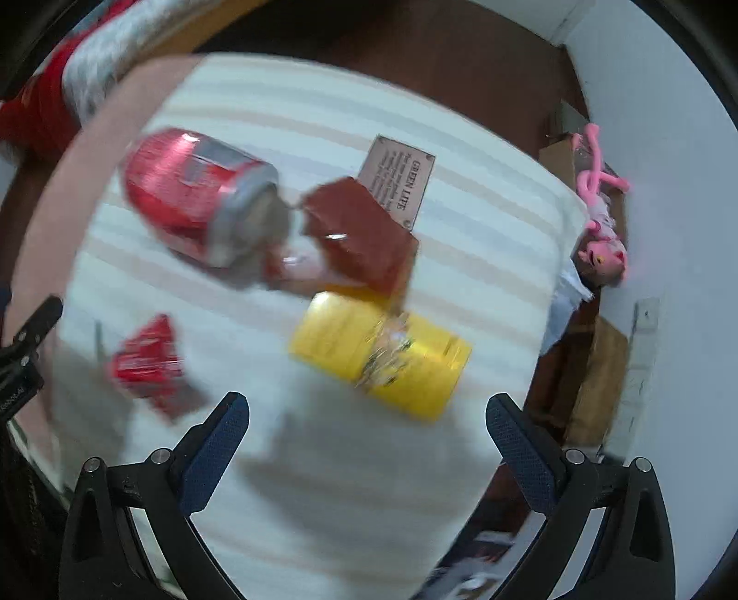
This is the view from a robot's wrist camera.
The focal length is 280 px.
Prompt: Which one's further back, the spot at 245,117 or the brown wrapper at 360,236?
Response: The spot at 245,117.

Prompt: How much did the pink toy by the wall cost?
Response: Can't tell from the photo.

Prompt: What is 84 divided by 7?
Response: 84 divided by 7 is 12.

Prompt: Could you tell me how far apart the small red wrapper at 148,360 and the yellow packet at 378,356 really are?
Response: 14.3 centimeters.

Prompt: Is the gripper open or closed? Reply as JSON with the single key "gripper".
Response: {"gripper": "open"}

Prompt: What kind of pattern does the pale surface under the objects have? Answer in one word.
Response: Stripes

